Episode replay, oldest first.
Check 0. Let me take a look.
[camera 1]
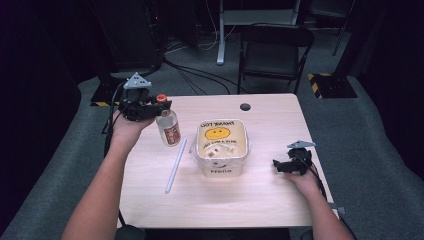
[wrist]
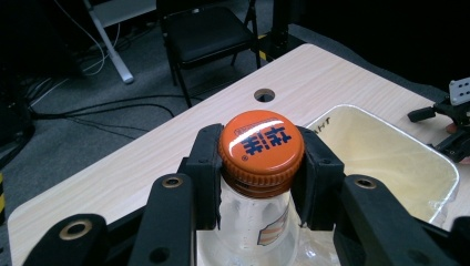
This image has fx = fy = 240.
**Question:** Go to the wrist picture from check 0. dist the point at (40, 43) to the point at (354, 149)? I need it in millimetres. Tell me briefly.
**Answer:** Straight line: 1807 mm.

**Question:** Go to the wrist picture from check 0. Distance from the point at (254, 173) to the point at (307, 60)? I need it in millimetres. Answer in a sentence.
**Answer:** The distance is about 631 mm.

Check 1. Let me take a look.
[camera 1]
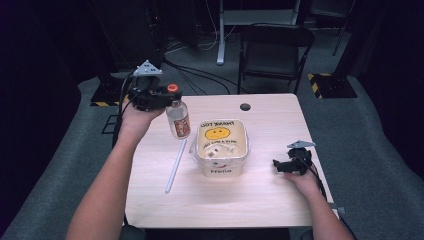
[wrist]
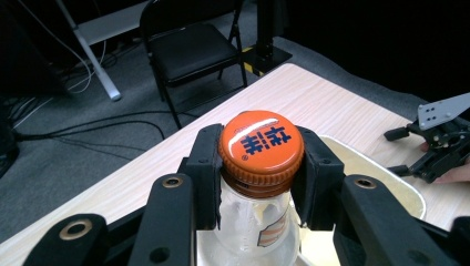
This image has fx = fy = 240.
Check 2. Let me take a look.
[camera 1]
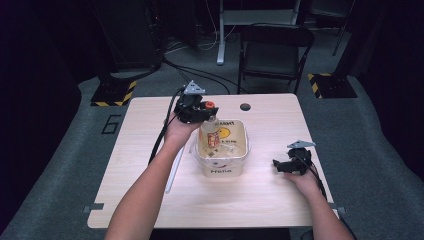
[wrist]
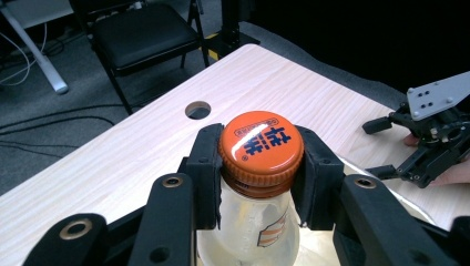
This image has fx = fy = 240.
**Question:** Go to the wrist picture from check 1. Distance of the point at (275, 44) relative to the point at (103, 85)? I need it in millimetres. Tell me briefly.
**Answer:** Looks like 1343 mm.

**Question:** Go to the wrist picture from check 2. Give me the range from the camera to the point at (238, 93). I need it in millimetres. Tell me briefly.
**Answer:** 489 mm from the camera.

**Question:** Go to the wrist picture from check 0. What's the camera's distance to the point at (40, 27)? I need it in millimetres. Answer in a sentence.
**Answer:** The camera is 1322 mm from the point at (40, 27).

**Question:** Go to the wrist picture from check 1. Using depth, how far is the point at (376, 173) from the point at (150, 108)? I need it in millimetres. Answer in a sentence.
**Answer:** That's roughly 1504 mm.

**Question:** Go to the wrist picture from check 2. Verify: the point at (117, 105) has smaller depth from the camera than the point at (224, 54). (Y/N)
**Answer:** Y

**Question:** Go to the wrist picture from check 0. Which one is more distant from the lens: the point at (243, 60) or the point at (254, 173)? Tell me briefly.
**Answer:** The point at (243, 60), I'd say.

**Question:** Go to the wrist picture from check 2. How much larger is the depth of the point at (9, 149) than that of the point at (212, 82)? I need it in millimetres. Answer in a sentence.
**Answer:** My estimate is 698 mm.

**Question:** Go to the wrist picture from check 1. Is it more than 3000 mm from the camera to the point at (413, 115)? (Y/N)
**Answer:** N

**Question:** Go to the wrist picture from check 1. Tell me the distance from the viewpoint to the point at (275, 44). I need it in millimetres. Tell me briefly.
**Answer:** 1921 mm or so.

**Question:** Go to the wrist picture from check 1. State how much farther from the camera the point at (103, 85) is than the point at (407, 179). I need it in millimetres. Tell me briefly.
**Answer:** 1302 mm, approximately.

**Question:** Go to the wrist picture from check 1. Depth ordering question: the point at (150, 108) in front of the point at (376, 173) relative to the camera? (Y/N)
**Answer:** N

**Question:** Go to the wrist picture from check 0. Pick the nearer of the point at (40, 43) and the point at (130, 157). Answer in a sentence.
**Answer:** I'd say the point at (130, 157).

